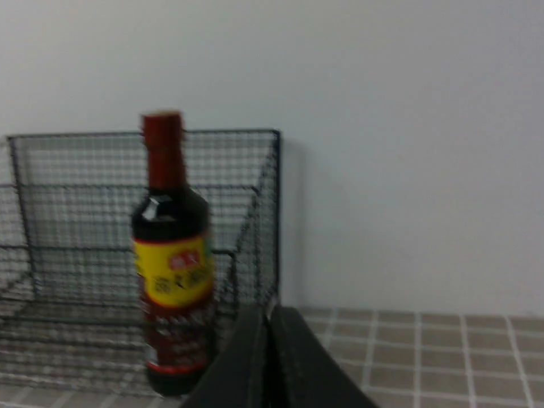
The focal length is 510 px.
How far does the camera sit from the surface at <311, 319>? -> 24.4 in.
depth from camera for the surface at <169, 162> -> 14.9 in.
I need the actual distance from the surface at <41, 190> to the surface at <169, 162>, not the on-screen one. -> 15.1 in.
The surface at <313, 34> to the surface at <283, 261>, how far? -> 10.6 in.
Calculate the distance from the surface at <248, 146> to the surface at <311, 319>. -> 8.7 in.
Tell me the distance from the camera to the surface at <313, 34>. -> 21.5 in.
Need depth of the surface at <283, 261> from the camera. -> 25.2 in.
